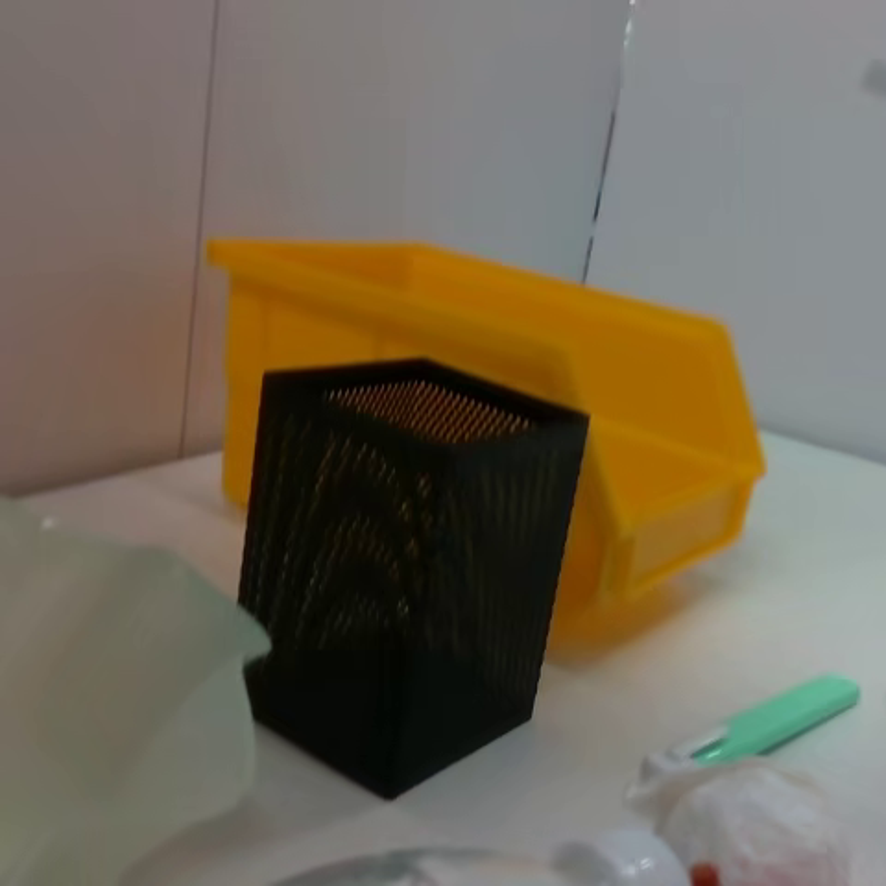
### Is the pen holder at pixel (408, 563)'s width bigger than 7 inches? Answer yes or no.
No

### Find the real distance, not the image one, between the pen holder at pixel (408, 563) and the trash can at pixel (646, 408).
9.4 inches

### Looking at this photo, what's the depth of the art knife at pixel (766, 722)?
15.2 inches

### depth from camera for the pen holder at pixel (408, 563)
11.8 inches

